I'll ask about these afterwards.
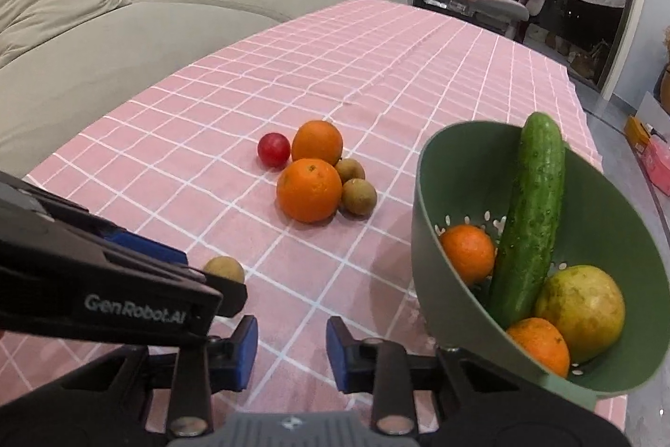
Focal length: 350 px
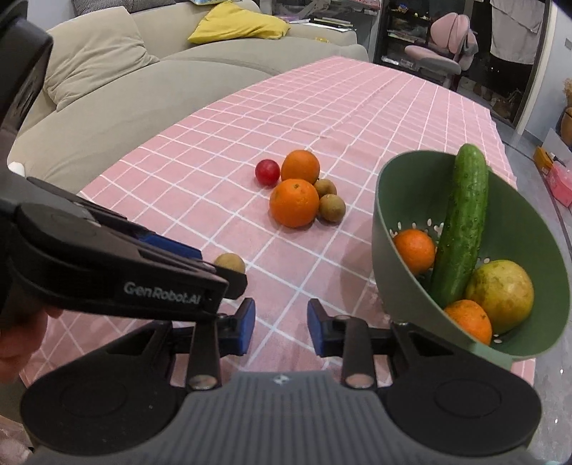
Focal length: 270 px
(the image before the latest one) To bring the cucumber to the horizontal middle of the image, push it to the left.
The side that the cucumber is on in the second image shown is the right.
